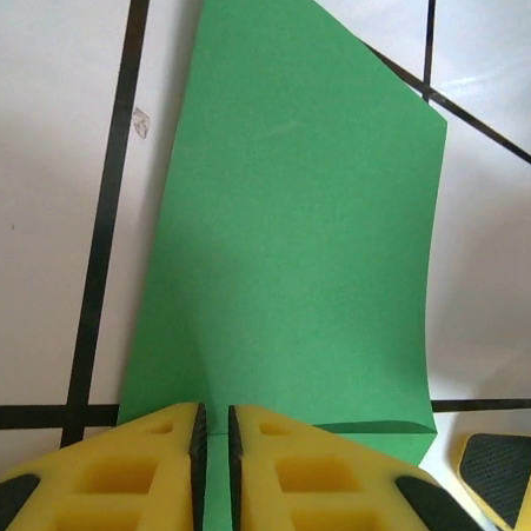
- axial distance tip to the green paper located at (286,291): 2.5 centimeters.
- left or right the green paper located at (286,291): Right.
